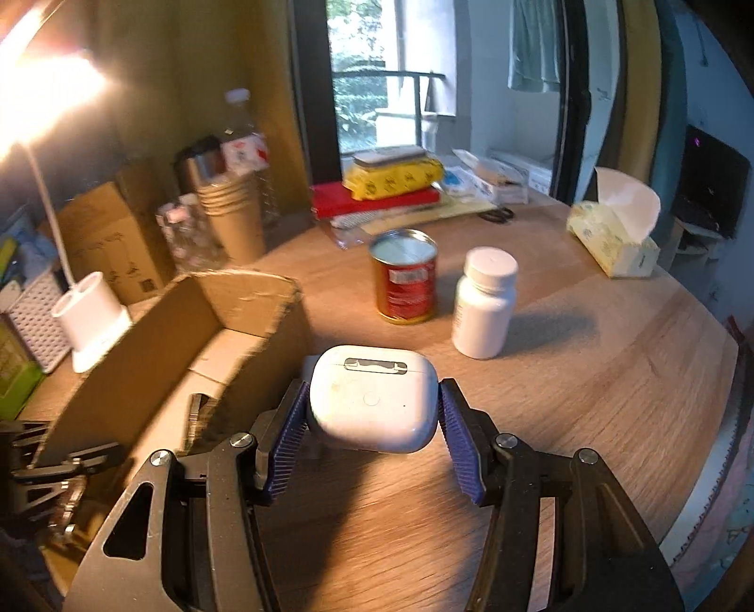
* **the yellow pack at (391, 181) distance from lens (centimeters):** 37
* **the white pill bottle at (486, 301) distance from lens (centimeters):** 18
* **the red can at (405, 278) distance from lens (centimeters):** 22
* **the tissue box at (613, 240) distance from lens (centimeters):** 25
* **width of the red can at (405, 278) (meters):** 0.05
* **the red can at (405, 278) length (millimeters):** 81
